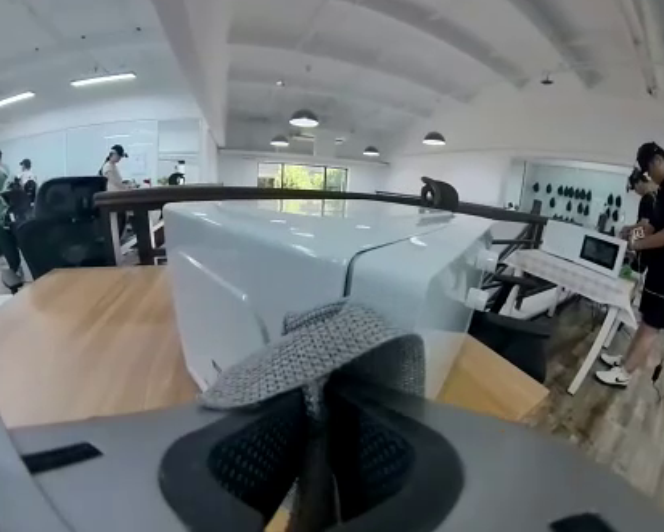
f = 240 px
Between the surface at (264,148) and the grey cloth at (307,352), the object deeper in the scene is the surface at (264,148).
Between the surface at (185,241) and the surface at (397,79), the nearer to the camera turns out to be the surface at (185,241).
Of the surface at (169,73) and the surface at (410,84), the lower depth value goes to the surface at (169,73).
For the surface at (402,151) versus the surface at (518,190), the deeper object is the surface at (402,151).
